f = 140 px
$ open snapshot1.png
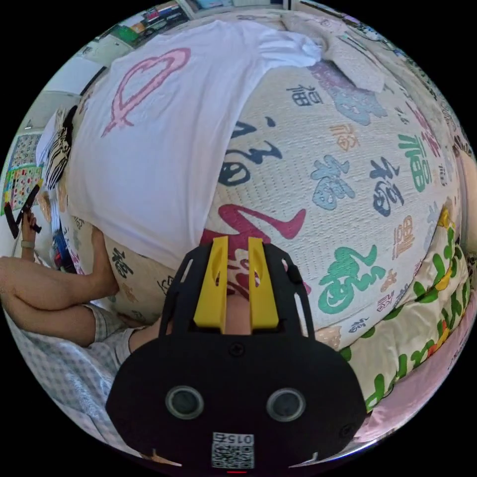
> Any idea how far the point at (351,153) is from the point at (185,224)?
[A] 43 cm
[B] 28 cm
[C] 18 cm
[B]
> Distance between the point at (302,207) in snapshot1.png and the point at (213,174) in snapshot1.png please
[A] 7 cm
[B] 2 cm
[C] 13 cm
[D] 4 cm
[C]
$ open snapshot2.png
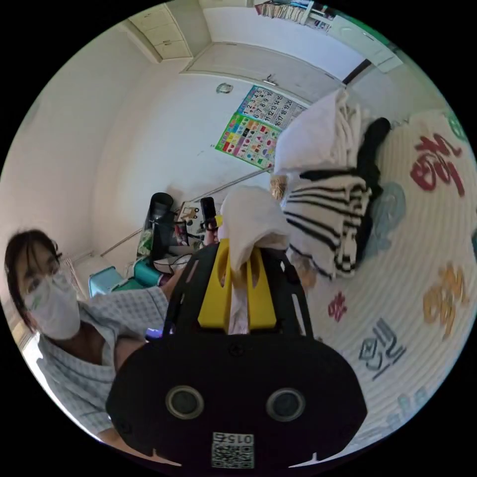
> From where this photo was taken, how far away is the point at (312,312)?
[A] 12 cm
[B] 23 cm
[B]
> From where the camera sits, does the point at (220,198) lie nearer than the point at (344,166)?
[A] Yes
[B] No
[B]
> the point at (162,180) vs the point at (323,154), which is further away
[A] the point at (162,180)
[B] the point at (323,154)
[A]
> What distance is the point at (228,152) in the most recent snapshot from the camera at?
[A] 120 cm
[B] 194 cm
[A]
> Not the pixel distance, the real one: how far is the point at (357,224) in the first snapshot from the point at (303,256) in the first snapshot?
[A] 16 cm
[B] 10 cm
[B]
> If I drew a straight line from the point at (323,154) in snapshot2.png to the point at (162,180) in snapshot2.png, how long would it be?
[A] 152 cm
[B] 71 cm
[A]
